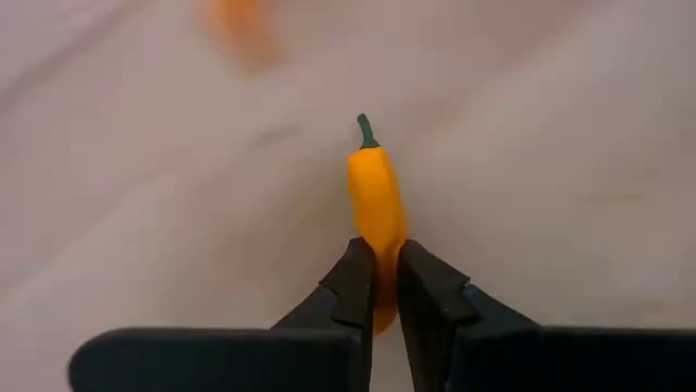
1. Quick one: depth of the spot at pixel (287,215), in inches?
4.4 in
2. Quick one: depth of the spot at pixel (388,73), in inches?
4.5 in
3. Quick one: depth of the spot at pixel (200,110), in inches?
4.3 in
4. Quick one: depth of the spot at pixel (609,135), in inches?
4.7 in
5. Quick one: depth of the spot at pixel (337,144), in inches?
4.4 in
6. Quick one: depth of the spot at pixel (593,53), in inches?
4.6 in
